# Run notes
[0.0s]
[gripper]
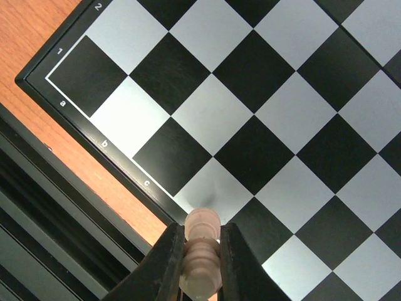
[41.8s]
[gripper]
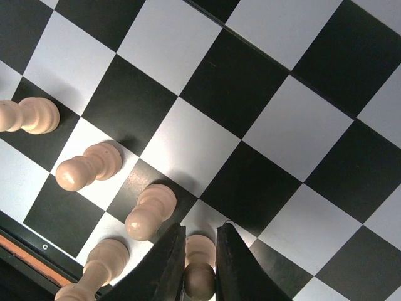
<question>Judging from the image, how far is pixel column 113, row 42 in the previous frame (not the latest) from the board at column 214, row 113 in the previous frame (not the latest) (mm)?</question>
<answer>65 mm.</answer>
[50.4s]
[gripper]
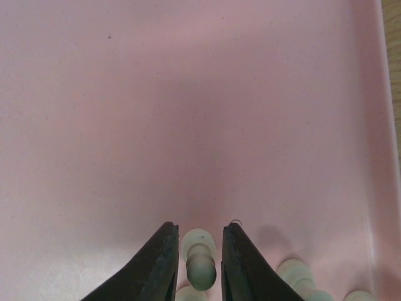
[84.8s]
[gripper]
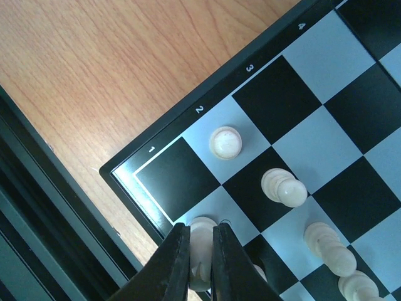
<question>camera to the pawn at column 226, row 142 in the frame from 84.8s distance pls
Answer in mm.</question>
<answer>95 mm.</answer>
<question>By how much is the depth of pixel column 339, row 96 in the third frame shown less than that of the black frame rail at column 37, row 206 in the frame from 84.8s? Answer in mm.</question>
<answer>52 mm.</answer>
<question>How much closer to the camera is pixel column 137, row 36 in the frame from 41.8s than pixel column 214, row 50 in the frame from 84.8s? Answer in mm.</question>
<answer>38 mm.</answer>
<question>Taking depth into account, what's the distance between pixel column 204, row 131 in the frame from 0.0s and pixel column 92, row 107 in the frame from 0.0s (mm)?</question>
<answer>63 mm.</answer>
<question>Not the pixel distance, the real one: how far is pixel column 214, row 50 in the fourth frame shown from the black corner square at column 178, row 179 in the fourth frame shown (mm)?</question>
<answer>73 mm.</answer>
